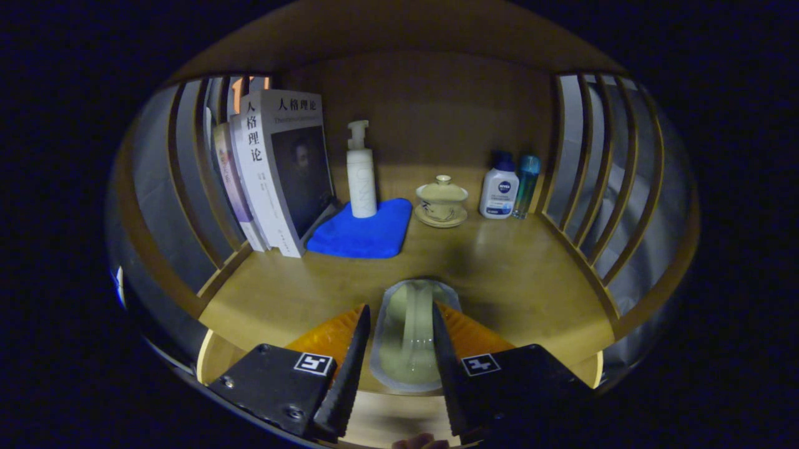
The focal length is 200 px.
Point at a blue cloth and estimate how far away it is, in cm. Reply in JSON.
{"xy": [348, 237], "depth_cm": 26.7}
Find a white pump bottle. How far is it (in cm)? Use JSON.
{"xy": [359, 154], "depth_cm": 28.9}
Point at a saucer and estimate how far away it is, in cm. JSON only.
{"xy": [450, 223], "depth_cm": 30.5}
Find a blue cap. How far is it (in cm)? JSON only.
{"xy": [531, 163], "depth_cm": 27.6}
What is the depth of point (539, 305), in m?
0.170
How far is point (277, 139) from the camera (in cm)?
18.0
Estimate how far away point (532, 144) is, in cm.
27.8
